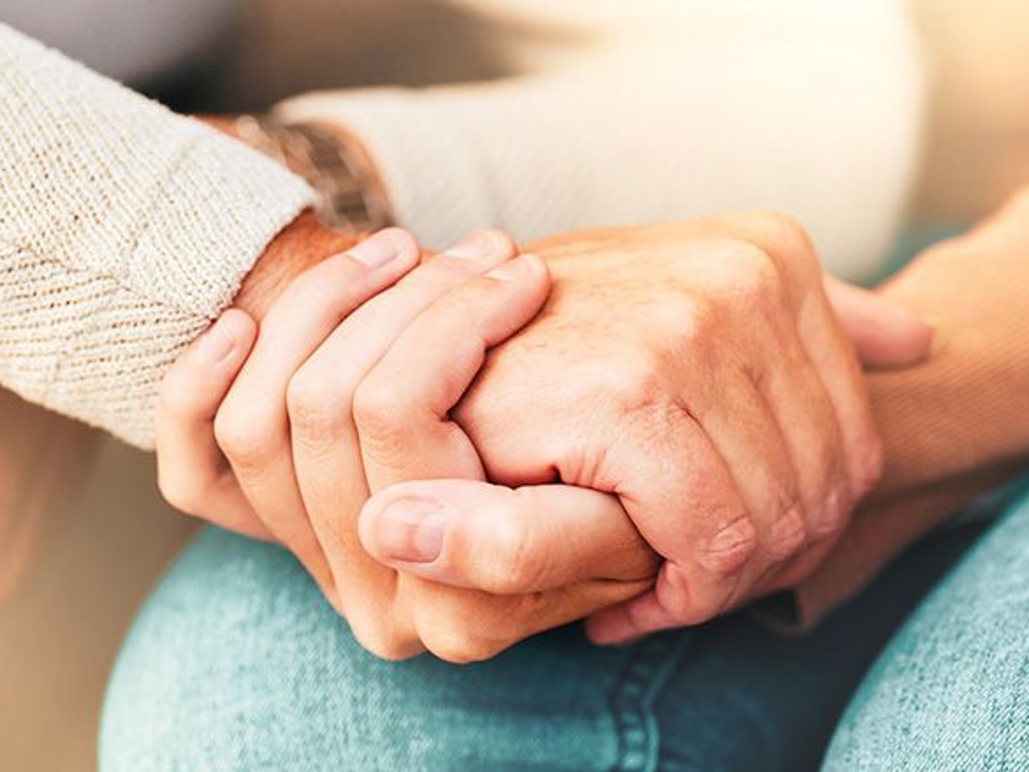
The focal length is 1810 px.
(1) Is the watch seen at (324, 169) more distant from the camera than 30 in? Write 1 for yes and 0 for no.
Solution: 0
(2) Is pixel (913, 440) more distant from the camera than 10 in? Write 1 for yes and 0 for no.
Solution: 1
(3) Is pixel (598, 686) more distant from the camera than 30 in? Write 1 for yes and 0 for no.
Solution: 0
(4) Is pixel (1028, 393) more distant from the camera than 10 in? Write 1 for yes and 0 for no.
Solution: 1
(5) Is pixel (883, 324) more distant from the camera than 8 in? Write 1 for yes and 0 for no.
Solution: 1
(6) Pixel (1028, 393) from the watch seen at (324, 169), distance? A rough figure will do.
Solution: Straight line: 20 cm.
